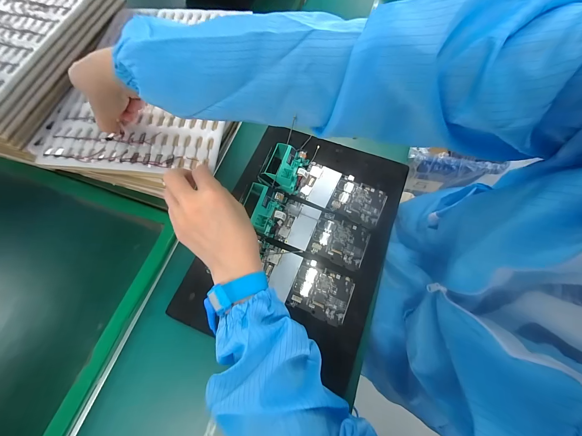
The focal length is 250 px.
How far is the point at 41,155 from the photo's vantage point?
33.3cm

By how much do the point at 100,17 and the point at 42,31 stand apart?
0.088m

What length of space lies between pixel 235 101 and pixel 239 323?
7.72 inches

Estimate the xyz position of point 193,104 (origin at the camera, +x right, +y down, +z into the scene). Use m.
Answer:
(-0.090, -0.106, 0.234)

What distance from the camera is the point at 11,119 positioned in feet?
1.092

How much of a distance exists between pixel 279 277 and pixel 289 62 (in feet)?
0.826

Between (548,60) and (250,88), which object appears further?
(250,88)

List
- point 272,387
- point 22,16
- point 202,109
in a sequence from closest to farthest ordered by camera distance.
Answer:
point 272,387, point 202,109, point 22,16

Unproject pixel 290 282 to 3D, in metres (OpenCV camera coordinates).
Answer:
(-0.001, 0.087, 0.345)

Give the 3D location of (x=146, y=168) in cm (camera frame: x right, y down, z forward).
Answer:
(-18.3, -6.3, 32.1)

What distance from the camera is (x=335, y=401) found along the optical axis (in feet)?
0.767

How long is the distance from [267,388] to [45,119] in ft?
1.572

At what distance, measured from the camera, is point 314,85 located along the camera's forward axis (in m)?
0.208

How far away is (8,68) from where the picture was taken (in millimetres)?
334

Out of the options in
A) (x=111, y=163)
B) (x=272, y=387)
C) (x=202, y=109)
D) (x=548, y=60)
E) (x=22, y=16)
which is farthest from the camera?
(x=22, y=16)

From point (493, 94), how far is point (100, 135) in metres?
0.426

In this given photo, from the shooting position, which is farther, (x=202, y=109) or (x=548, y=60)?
(x=202, y=109)

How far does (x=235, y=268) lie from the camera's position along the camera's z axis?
255 mm

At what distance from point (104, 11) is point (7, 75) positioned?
0.185m

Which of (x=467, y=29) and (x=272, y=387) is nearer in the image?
(x=467, y=29)

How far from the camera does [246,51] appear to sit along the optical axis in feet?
0.642

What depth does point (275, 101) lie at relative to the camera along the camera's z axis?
22.6 centimetres

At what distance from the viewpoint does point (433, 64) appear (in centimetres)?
17.4
